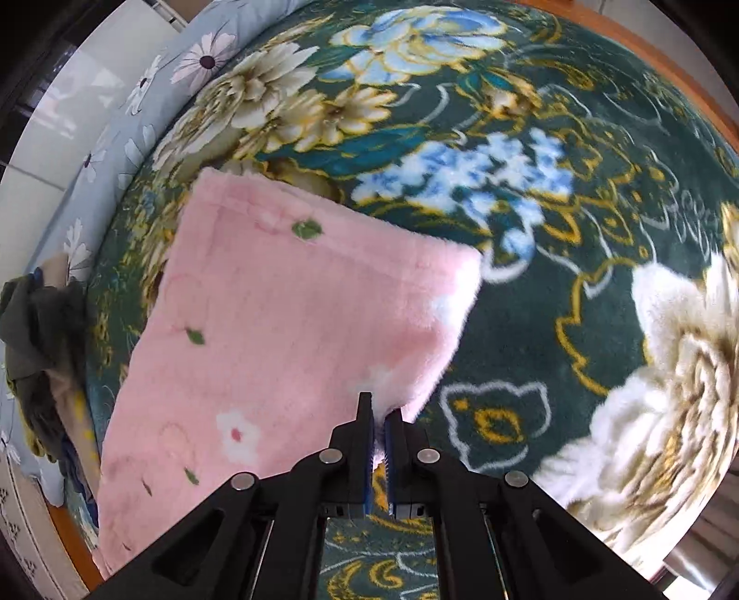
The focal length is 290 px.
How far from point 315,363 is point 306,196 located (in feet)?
0.32

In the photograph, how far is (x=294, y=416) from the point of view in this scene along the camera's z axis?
141mm

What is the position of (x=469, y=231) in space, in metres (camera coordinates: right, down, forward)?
(0.049, -0.046, 0.133)

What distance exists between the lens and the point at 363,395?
115 millimetres

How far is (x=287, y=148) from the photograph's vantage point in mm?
183

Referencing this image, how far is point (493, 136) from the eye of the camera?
13.5 cm

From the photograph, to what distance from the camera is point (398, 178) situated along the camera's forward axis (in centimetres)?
15.1

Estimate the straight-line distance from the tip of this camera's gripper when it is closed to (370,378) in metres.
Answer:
0.01

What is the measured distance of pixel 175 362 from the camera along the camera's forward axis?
0.17 meters

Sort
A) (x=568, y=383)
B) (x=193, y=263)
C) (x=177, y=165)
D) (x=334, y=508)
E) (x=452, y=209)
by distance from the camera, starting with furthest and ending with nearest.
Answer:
(x=177, y=165), (x=193, y=263), (x=452, y=209), (x=568, y=383), (x=334, y=508)

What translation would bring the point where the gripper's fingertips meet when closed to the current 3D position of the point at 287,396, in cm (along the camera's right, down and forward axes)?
(-4.7, 0.4, 1.5)

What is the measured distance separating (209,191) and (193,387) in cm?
14.5

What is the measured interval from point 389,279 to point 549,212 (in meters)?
0.09

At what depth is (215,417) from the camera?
15.3 cm

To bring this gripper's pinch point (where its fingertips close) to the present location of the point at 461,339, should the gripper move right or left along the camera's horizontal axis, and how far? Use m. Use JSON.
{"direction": "right", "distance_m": 0.040}

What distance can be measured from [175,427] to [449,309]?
20.0 centimetres

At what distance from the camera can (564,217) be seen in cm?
11.6

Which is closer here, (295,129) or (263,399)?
(263,399)

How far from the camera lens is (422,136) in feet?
0.49

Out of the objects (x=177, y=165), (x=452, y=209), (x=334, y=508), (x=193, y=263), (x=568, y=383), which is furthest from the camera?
(x=177, y=165)

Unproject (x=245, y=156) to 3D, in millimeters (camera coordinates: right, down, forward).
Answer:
(-111, -143, 197)

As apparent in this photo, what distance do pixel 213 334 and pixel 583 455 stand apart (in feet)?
0.73

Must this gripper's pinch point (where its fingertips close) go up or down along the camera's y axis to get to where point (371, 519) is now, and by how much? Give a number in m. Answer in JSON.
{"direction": "down", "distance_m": 0.069}

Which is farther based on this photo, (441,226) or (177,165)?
(177,165)

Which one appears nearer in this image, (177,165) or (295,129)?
(295,129)

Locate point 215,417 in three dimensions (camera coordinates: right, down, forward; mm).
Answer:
(-100, 61, 153)

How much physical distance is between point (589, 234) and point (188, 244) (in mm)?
261
